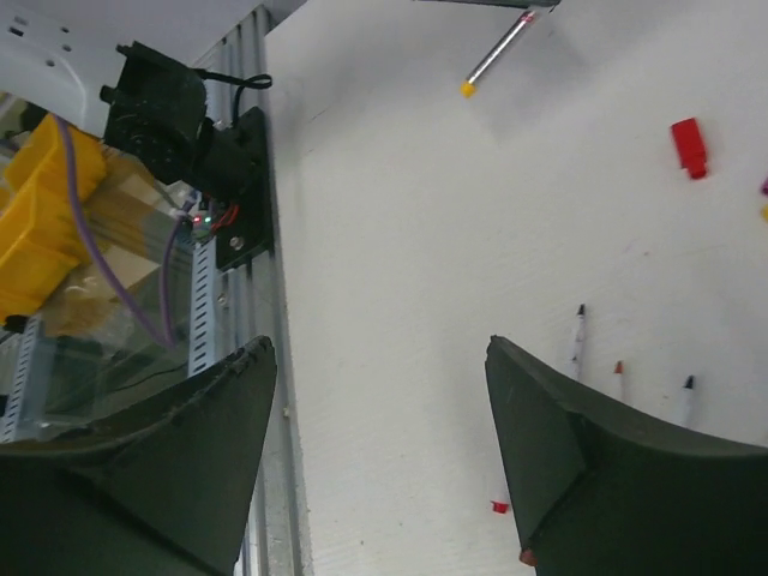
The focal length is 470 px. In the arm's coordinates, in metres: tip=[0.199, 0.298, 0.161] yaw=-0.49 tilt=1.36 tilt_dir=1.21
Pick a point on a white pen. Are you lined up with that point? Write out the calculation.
White pen: pixel (577, 345)
Spot straight below the gripper: (516, 416)
Error right in the image ≈ 0.040 m
Error up in the image ≈ 0.034 m
Image right, in the arm's axes = (cos(yaw), sin(yaw)) = (cos(-0.49), sin(-0.49)) = (0.882, -0.471)
Image up, in the arm's axes = (-sin(yaw), cos(yaw)) = (0.471, 0.882)
Move = error right × image right + error up × image up = 0.040 × (0.882, -0.471) + 0.034 × (0.471, 0.882) = (0.051, 0.011) m
Goal = tip + move = (0.199, 0.298) + (0.051, 0.011) = (0.250, 0.309) m
Length of the move = √(0.051² + 0.011²) = 0.052 m
Lined up (within 0.02 m)? 0.052 ≥ 0.02, so no
